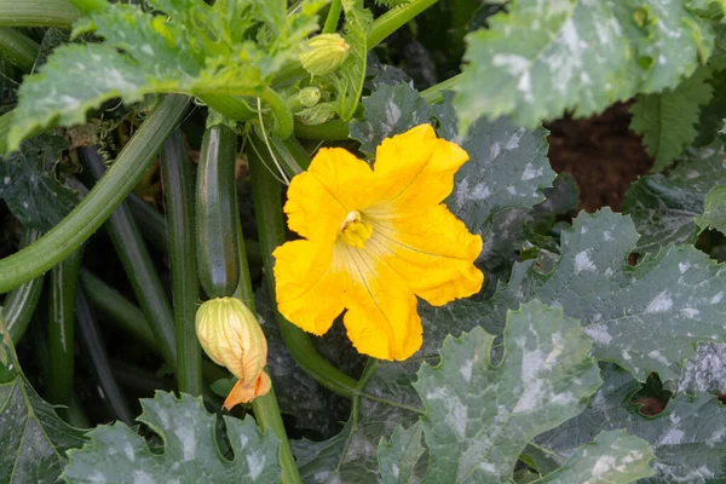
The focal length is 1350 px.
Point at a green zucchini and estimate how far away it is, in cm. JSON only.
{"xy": [217, 213], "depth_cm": 90.4}
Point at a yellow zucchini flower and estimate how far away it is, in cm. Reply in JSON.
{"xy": [375, 243], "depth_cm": 88.8}
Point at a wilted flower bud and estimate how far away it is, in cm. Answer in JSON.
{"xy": [235, 346], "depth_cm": 84.5}
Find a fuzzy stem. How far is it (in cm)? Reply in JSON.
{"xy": [269, 243], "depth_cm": 99.4}
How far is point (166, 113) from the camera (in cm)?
94.0
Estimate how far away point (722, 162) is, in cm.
111.6
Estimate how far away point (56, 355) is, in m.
1.046
